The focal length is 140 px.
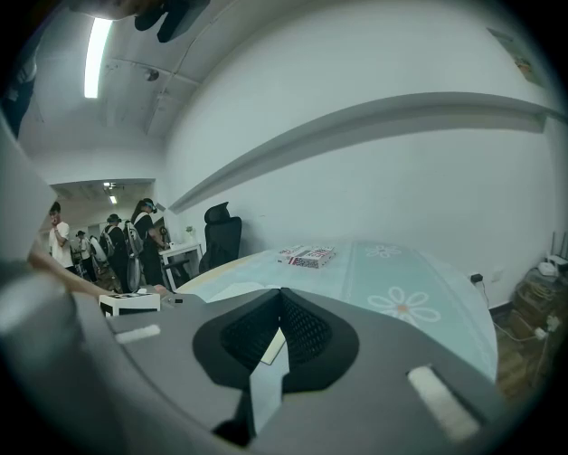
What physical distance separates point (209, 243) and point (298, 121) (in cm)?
110.2

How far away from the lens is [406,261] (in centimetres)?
37.7

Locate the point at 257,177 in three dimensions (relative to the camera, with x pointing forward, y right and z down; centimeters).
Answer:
(112.1, -23.0, -42.9)

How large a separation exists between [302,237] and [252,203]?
54.5 cm

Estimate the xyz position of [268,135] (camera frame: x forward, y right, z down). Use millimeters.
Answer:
(819, -107, -629)

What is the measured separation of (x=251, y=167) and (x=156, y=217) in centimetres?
323.2

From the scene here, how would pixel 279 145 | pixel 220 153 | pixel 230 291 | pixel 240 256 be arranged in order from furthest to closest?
pixel 240 256, pixel 220 153, pixel 279 145, pixel 230 291

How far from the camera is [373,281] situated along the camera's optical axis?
1.105 ft

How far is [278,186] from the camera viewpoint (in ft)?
3.39

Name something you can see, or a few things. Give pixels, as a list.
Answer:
- ceiling strip light (99,56)

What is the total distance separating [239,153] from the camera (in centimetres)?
97.7

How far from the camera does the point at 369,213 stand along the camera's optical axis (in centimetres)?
73.9

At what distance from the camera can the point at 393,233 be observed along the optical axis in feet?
2.22

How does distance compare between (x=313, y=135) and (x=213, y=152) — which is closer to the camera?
(x=313, y=135)

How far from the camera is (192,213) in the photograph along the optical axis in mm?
1875

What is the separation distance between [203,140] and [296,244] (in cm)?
147.4

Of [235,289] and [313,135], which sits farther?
[313,135]

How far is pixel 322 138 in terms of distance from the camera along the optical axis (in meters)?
0.80
